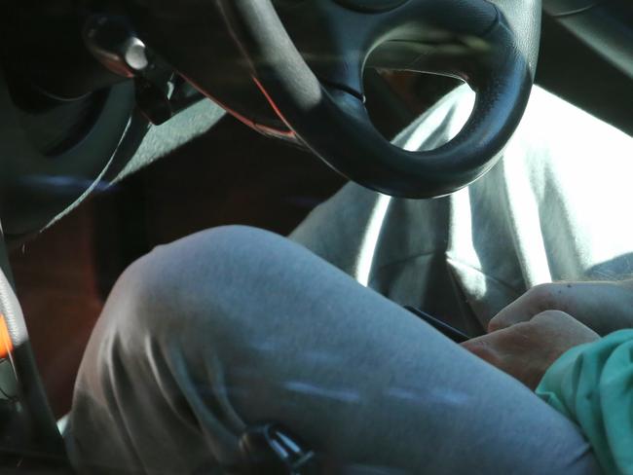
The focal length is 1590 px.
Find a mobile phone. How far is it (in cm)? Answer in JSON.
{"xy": [439, 325], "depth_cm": 156.6}
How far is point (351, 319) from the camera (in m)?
1.23
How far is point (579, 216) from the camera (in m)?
1.73
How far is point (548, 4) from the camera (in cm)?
210.9
